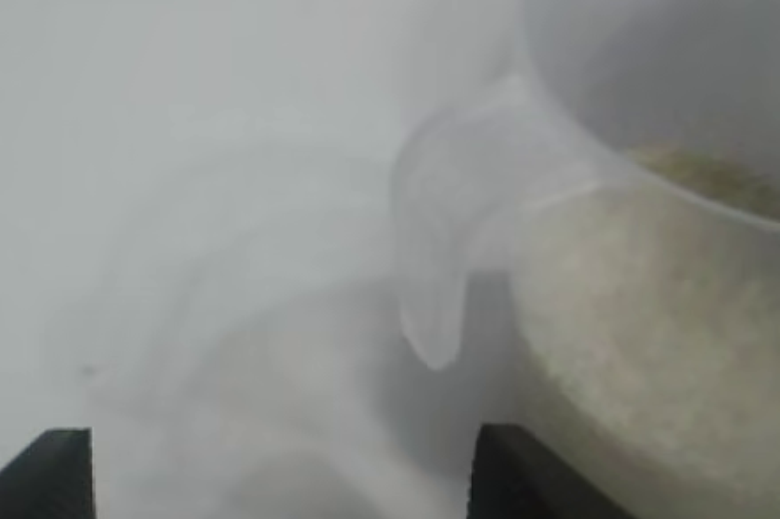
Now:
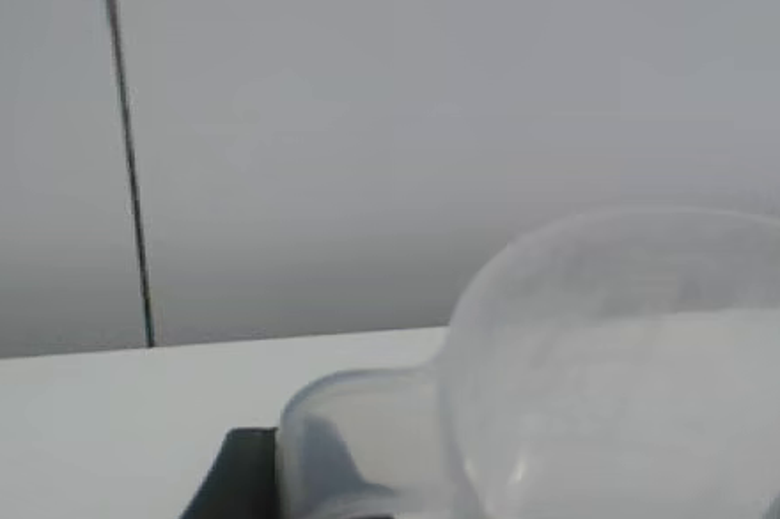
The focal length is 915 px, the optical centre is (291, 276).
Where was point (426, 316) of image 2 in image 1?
out of view
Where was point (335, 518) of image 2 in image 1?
on the gripper
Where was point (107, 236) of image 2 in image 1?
out of view
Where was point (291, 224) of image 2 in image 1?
out of view
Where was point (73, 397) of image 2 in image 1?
out of view
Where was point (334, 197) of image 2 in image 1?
out of view
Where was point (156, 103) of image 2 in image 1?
out of view
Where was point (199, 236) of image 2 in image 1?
out of view
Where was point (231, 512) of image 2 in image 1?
on the gripper
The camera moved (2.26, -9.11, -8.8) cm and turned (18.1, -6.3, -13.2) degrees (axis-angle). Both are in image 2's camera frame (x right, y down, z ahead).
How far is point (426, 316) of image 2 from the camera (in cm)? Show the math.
In image 1: out of view, so can't triangulate
Depth by eye ~ 57.6 cm
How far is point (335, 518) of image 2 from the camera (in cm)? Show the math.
In image 1: it moves with the camera, so can't triangulate
Depth by eye ~ 9.3 cm
